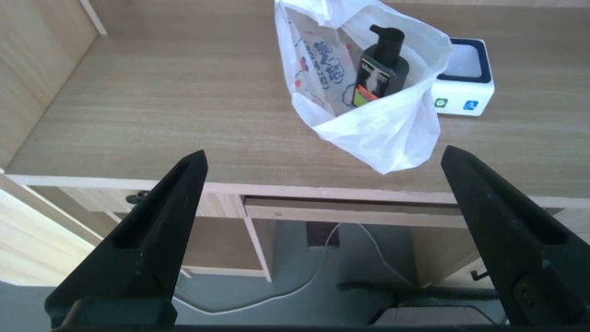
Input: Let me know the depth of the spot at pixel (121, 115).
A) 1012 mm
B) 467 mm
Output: B)
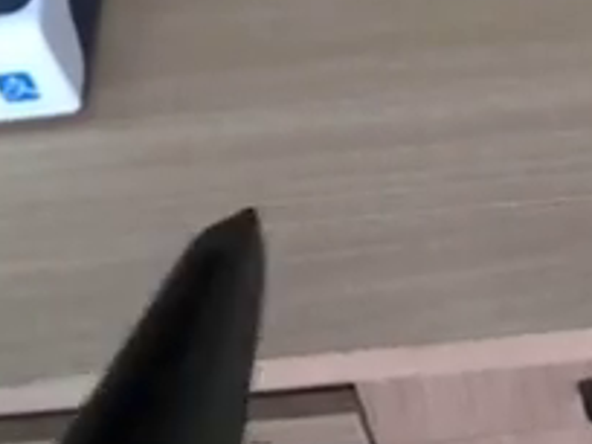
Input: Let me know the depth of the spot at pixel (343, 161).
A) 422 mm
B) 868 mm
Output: A)
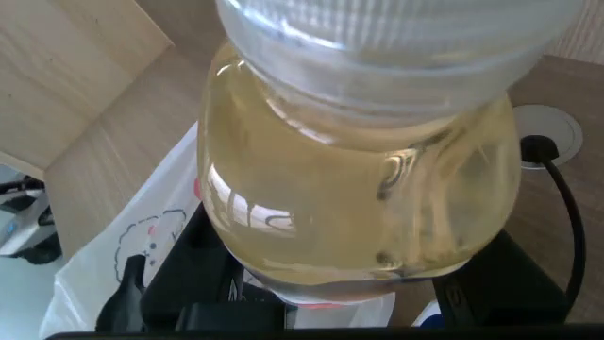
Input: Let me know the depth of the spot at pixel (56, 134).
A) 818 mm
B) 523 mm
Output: B)
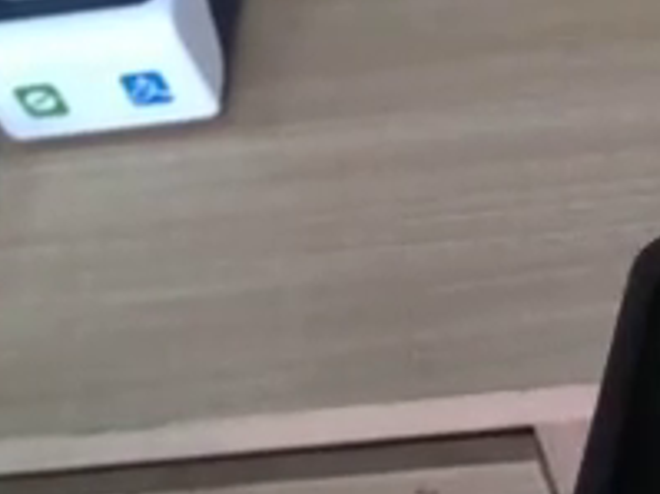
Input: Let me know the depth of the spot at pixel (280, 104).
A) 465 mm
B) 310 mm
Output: A)
